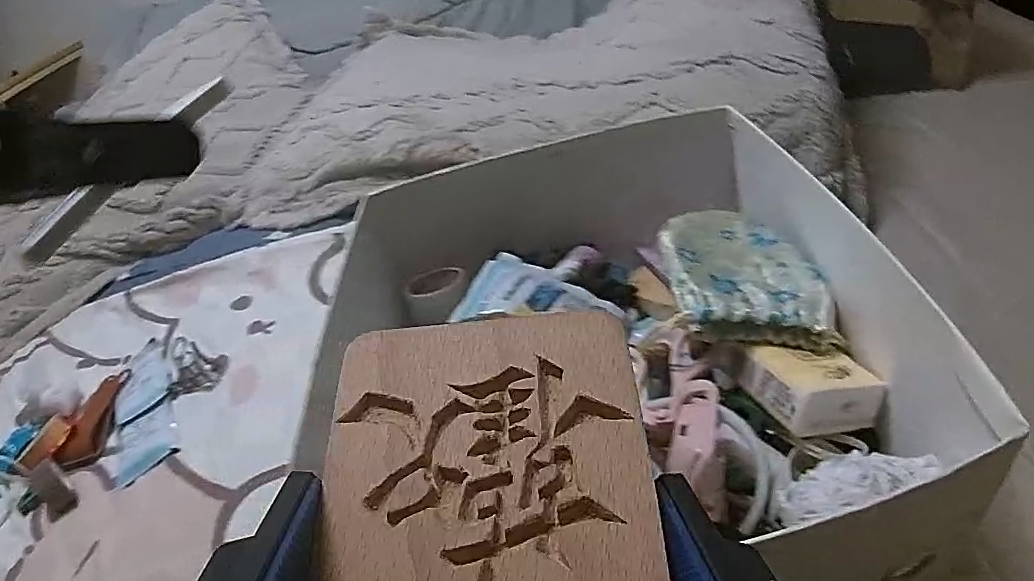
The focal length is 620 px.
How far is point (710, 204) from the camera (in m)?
0.42
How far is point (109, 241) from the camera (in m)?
0.70
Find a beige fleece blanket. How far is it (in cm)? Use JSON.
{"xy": [713, 23], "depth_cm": 48.6}
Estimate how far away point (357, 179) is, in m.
0.62
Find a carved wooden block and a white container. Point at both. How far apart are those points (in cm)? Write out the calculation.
Carved wooden block: pixel (491, 515), depth ≈ 10.4 cm
White container: pixel (613, 186), depth ≈ 41.4 cm
Offset across the image ≈ 15.5 cm
Depth offset = 41.4 - 10.4 = 31.0 cm
Distance = √(offset across the image² + depth offset²) = √(15.5² + 31.0²) = 34.7 cm
